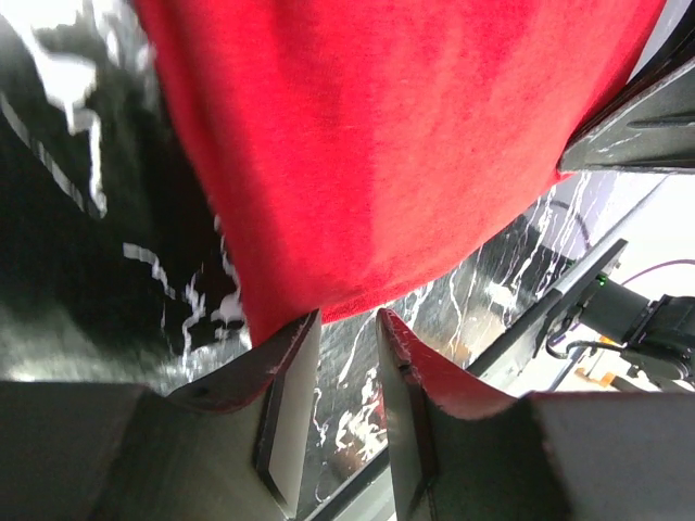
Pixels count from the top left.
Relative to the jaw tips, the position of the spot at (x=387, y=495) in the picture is lower.
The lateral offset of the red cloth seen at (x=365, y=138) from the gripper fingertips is 6 mm right.
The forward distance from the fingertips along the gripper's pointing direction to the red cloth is 23 mm.
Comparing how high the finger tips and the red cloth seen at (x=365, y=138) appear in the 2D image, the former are lower.
